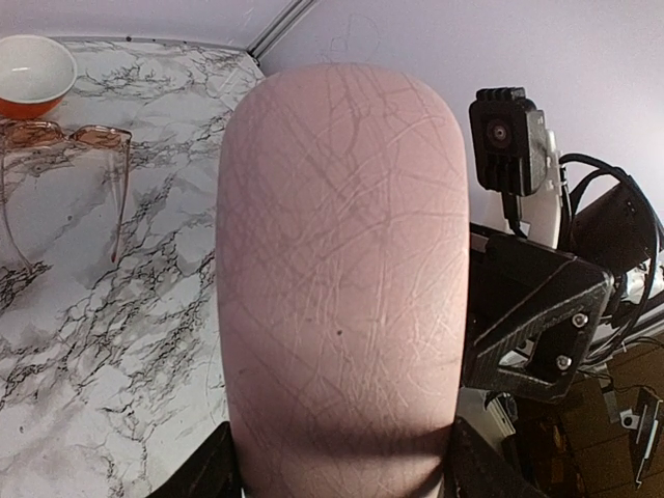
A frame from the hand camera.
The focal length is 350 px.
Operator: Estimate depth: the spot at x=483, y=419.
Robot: Around 71.4 cm.
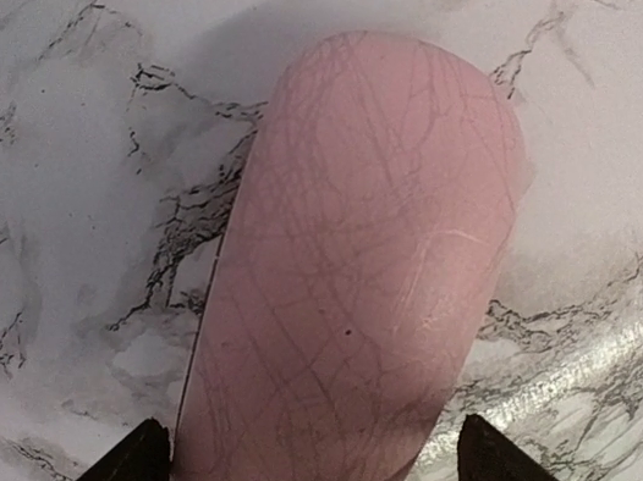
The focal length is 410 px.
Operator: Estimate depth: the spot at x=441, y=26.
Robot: Around 10.7 cm.
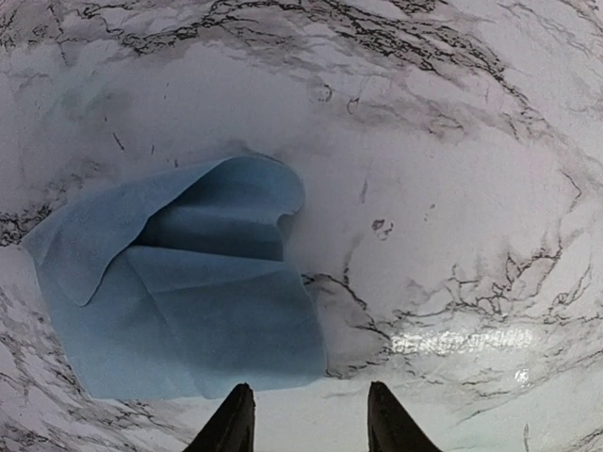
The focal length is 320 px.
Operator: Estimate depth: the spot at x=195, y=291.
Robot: Around 11.0 cm.
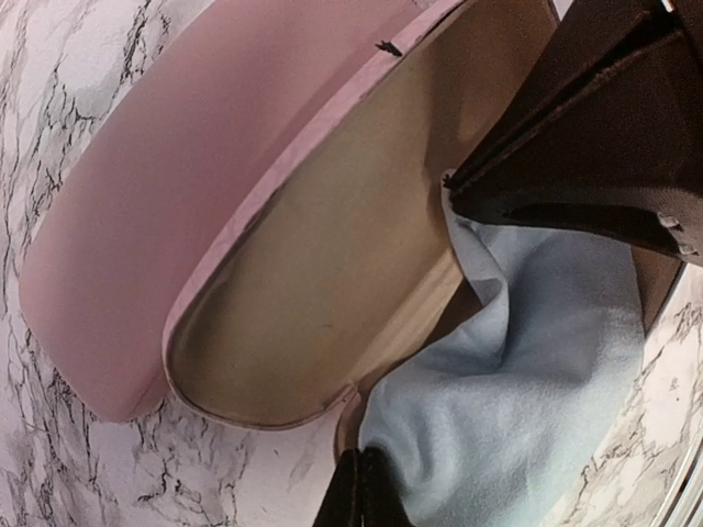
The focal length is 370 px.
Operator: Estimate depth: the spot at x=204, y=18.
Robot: Around 9.0 cm.
